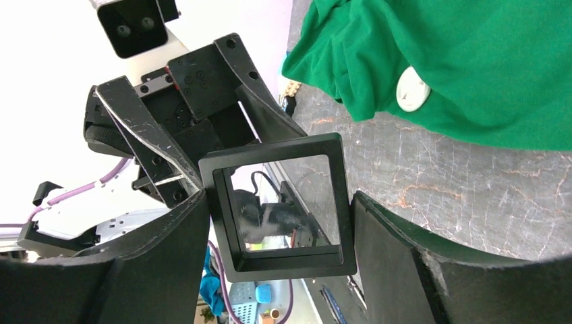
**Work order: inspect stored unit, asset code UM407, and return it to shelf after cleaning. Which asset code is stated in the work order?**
UM407

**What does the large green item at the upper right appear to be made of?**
Soft fabric

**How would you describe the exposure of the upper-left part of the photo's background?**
The upper-left background is very bright and appears overexposed.

**how far past point (516, 25) is the white round disc at pixel (411, 89), depth-wise
Round it.**
About 8 centimeters

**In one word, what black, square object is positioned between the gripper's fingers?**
Frame

**need distance the white round disc at pixel (411, 89) to point (347, 288)
Round it.**
About 26 centimeters

**Estimate the camera's range to point (284, 15). Round it.**
About 68 centimeters

**Of the two, point (347, 288) and point (387, 243), which is closest to the camera?**
Point (387, 243)

